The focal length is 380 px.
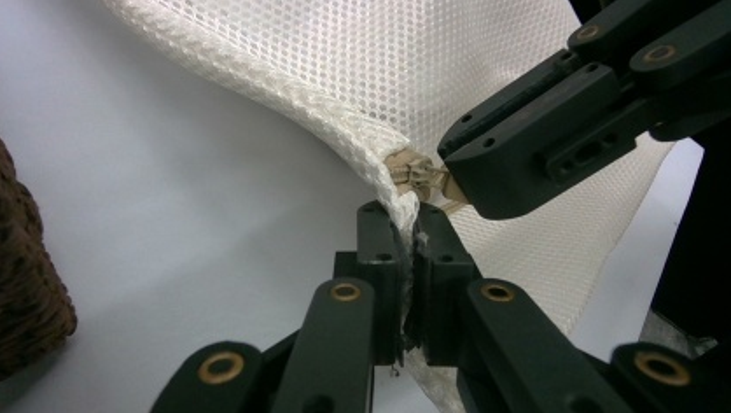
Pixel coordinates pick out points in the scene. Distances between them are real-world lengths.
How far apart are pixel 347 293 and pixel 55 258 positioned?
0.093 m

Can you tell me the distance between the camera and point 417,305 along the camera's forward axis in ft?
0.270

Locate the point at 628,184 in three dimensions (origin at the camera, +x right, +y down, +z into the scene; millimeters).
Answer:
(151, -13, 215)

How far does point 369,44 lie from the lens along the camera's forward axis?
0.163 metres

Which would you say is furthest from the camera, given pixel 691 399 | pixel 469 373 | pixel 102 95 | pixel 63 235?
pixel 102 95

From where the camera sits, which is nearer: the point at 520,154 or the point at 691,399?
the point at 691,399

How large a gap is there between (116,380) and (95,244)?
0.041 meters

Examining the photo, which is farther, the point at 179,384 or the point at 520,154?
the point at 520,154

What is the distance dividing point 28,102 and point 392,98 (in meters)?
0.133

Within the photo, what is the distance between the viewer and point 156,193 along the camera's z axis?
0.130m

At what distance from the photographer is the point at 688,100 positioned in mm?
76

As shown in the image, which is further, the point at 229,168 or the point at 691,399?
the point at 229,168

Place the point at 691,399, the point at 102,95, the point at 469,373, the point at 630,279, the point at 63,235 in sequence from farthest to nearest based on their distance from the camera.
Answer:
the point at 630,279, the point at 102,95, the point at 63,235, the point at 469,373, the point at 691,399

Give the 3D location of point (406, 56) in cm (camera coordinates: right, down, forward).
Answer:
(1.8, -6.6, 16.8)

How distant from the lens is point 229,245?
0.130 m

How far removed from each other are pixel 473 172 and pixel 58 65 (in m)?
0.160

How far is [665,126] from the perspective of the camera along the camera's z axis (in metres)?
0.083

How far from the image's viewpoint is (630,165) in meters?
0.215

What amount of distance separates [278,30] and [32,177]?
3.86 inches

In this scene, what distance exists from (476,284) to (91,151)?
0.133 metres

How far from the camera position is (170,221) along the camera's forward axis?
0.415ft

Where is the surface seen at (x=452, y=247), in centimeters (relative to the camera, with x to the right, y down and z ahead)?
(1.8, 0.8, 7.8)

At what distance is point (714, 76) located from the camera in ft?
0.242
